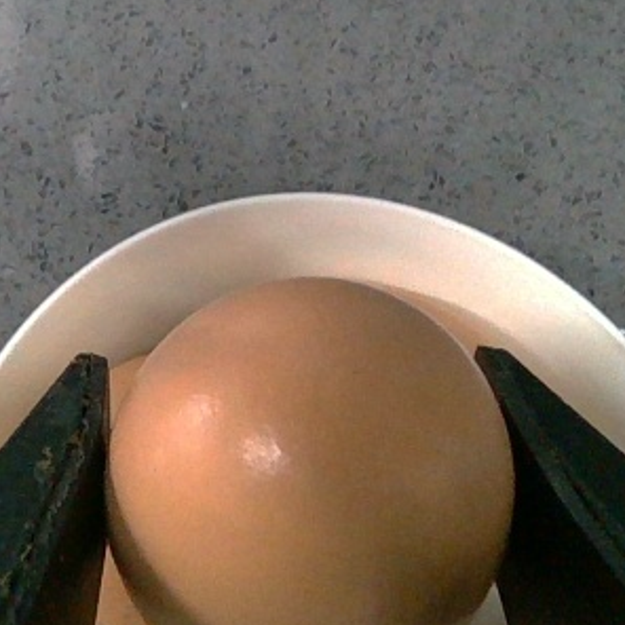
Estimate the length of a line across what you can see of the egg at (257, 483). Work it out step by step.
Real size: about 3.8 cm
Opposite edges: (108, 483), (512, 483)
Size in pixels = 512 - 108 = 404 px
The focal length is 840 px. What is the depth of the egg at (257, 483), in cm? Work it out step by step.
Distance = focal length * real size / size in pixels = 840 * 3.8 / 404 = 7.9 cm
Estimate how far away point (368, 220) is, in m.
0.147
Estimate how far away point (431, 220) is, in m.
0.143
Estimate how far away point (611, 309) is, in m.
0.187
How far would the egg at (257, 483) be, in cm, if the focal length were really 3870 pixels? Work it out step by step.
Distance = focal length * real size / size in pixels = 3870 * 3.8 / 404 = 36.4 cm
